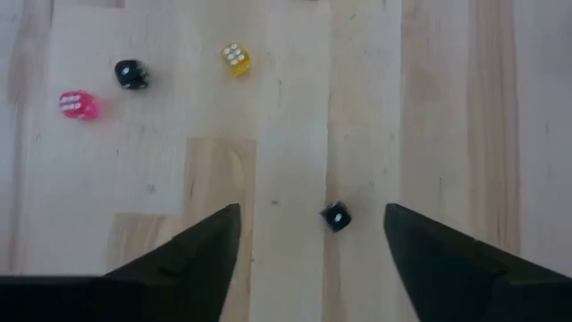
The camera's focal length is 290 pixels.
(1) Which side of the tiny yellow die at pixel (x=235, y=55) needs a block so the black die at pixel (x=336, y=216) can't slide sideways into it, left or right, from the camera's view?
Solution: Right
(2) Trimming a strip off just one side edge, which side, left or right, would you crop to cut out the black die at pixel (x=336, y=216) but keep the tiny yellow die at pixel (x=235, y=55)?
Solution: Right
